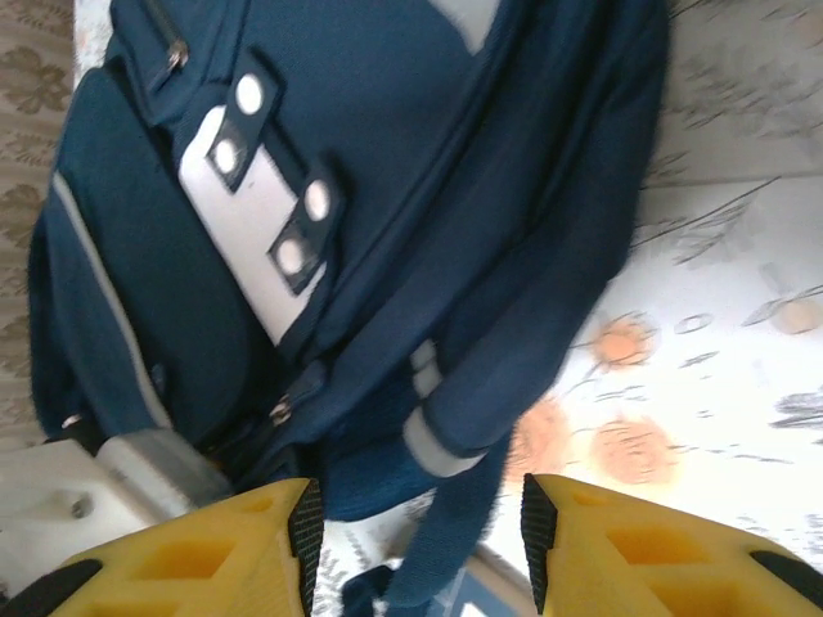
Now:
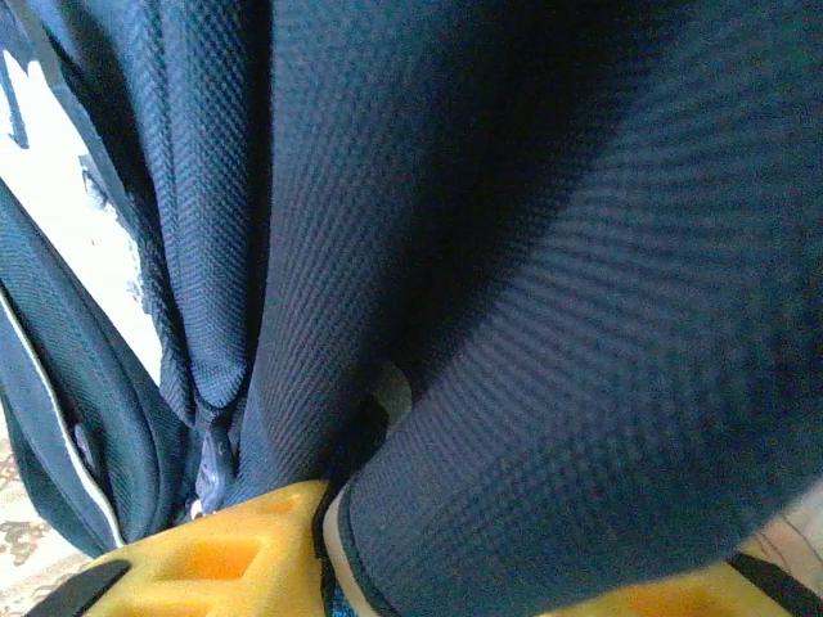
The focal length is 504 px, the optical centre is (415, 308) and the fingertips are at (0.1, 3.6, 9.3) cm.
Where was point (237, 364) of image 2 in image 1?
[345, 328]
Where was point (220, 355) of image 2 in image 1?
[340, 322]
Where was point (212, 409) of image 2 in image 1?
[319, 349]
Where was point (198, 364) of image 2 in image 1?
[324, 325]
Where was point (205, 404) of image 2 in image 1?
[316, 346]
